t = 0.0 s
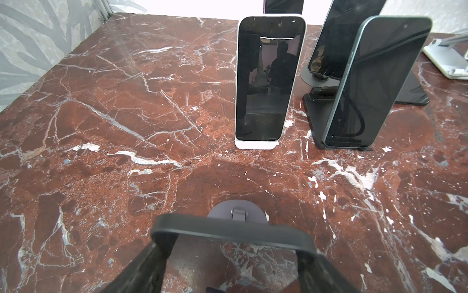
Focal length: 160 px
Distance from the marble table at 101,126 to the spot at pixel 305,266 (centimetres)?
Just about 35.6cm.
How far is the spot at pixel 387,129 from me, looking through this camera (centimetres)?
Its depth is about 28.6cm.
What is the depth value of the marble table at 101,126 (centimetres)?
I'd estimate 29.9cm.
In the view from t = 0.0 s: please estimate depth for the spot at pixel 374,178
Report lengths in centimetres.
The spot at pixel 374,178 sits about 24.0cm away.
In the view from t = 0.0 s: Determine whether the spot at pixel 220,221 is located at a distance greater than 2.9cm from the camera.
yes
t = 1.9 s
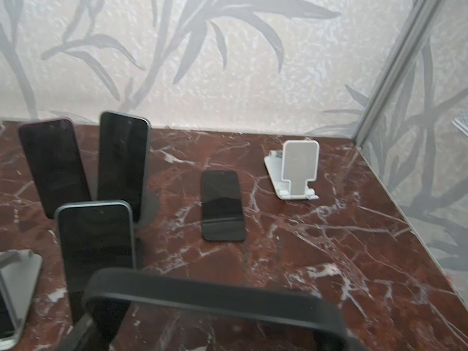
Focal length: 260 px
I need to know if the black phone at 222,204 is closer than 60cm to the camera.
yes
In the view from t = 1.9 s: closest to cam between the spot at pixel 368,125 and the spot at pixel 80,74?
The spot at pixel 80,74 is in front.
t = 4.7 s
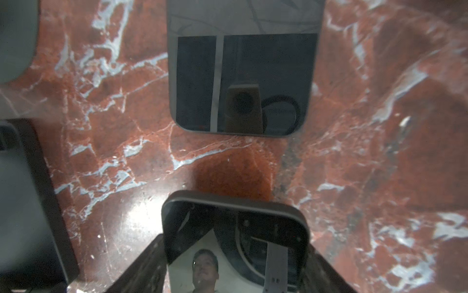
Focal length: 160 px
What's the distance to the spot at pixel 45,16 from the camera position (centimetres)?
8.9cm, roughly.
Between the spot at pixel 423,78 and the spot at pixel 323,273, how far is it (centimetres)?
I'd say 10.0cm.
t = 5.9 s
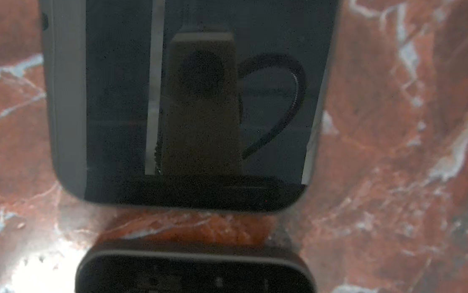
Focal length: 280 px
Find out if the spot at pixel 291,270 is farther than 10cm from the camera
no
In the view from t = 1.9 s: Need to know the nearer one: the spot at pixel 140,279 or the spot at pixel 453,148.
That would be the spot at pixel 140,279.
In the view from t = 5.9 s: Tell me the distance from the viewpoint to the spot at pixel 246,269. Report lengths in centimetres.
Its depth is about 8.1cm.
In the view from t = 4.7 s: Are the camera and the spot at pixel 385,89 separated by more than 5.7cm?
yes
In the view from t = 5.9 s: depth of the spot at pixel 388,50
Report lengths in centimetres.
The spot at pixel 388,50 sits about 8.4cm away.
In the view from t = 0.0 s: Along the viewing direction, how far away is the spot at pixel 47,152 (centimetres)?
About 27.2cm.
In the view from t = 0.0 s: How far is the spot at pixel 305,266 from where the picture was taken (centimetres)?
It's about 7.8cm away.
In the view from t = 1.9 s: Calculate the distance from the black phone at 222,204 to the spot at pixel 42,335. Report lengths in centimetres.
That's roughly 29.6cm.
